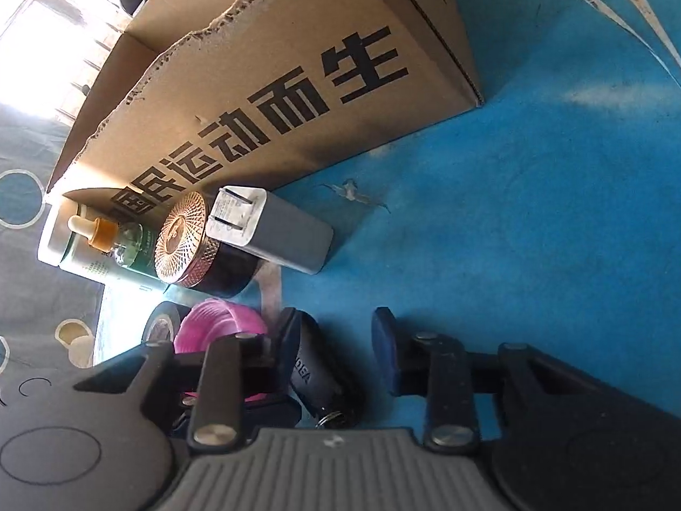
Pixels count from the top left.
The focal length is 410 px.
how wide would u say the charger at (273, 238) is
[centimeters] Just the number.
2.9

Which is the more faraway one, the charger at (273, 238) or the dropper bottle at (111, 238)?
dropper bottle

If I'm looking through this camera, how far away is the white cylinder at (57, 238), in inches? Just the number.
9.5

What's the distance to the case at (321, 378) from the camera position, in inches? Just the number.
6.0

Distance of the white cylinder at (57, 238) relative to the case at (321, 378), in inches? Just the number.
8.6

